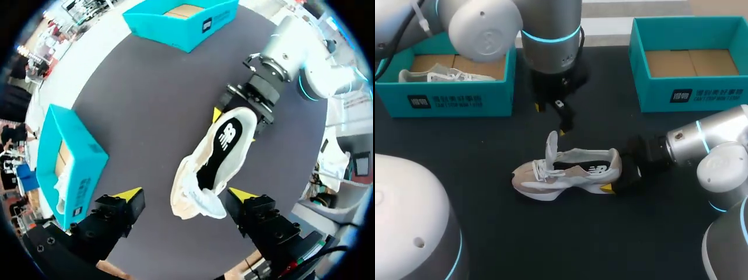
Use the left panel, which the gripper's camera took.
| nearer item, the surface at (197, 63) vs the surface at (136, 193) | The surface at (136, 193). |
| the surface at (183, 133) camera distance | 319 mm. |
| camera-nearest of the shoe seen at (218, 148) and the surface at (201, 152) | The surface at (201, 152). |
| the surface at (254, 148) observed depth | 306 mm. |
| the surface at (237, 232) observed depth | 298 mm. |
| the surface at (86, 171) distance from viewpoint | 249 mm. |
